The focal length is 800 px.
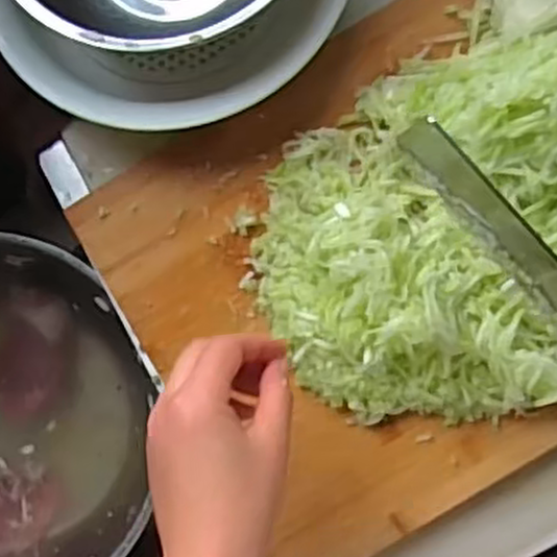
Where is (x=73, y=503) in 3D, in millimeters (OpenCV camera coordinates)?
(-180, 197, 688)

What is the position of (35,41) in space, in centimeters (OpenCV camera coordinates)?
(-15.7, -15.3, 51.6)

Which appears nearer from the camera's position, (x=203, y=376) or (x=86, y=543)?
(x=203, y=376)

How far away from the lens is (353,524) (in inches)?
19.82

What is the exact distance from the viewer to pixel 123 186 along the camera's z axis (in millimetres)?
537

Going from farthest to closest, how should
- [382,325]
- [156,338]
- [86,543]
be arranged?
[86,543] → [156,338] → [382,325]

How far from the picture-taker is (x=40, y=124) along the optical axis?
55.4cm

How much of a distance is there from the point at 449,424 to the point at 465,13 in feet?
0.861

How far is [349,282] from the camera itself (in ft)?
1.582

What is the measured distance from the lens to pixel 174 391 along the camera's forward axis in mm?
385

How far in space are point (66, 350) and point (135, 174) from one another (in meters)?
0.216

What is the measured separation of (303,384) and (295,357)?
0.063ft

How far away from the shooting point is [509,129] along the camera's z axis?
480mm

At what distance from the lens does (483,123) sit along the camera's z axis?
1.599ft

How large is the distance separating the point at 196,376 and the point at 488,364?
199 mm

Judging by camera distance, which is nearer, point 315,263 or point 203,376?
point 203,376

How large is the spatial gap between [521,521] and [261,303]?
21.9 centimetres

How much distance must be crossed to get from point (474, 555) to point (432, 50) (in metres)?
0.328

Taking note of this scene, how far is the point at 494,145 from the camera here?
489 millimetres

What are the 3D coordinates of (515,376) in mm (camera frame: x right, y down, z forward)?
(139, 58, 483)

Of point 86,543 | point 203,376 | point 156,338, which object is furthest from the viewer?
point 86,543

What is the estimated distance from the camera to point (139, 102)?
52.4 cm
